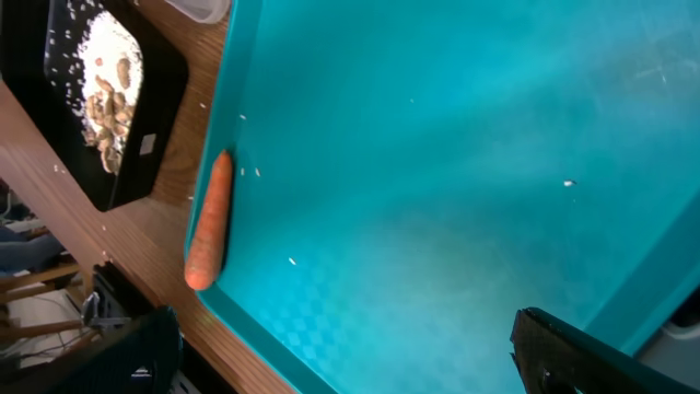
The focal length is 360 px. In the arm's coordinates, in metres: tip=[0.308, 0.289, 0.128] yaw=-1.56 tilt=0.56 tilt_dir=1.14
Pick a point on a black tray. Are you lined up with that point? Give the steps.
Black tray: pixel (115, 189)
Where the gripper would land: (461, 216)
Gap right in the picture ~ -0.311 m
Gap up in the picture ~ -0.008 m, ignoring height (the point only appears above the landing spot because of the viewpoint)
Picture right, in the arm's axes = (cos(yaw), sin(yaw)) = (cos(-1.56), sin(-1.56)) = (0.011, -1.000)
Picture up, in the arm's axes = (-sin(yaw), cos(yaw)) = (1.000, 0.011)
Move = gap right * picture right + gap up * picture up = -0.311 * (0.011, -1.000) + (-0.008) * (1.000, 0.011) = (-0.011, 0.311) m
Goal = tip + move = (0.308, 0.289) + (-0.011, 0.311) = (0.297, 0.600) m
Distance to move = sqrt((-0.011)**2 + 0.311**2) = 0.311 m
Lined up (within 0.02 m)? 0.311 >= 0.02, so no
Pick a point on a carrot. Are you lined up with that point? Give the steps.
Carrot: pixel (202, 264)
Where the gripper would land: (461, 216)
Gap right in the picture ~ -0.211 m
Gap up in the picture ~ -0.066 m
Picture right, in the arm's axes = (cos(yaw), sin(yaw)) = (cos(-1.56), sin(-1.56)) = (0.011, -1.000)
Picture up, in the arm's axes = (-sin(yaw), cos(yaw)) = (1.000, 0.011)
Move = gap right * picture right + gap up * picture up = -0.211 * (0.011, -1.000) + (-0.066) * (1.000, 0.011) = (-0.068, 0.210) m
Goal = tip + move = (0.308, 0.289) + (-0.068, 0.210) = (0.240, 0.499) m
Distance to move = sqrt((-0.068)**2 + 0.210**2) = 0.221 m
Lined up (within 0.02 m)? 0.221 >= 0.02, so no
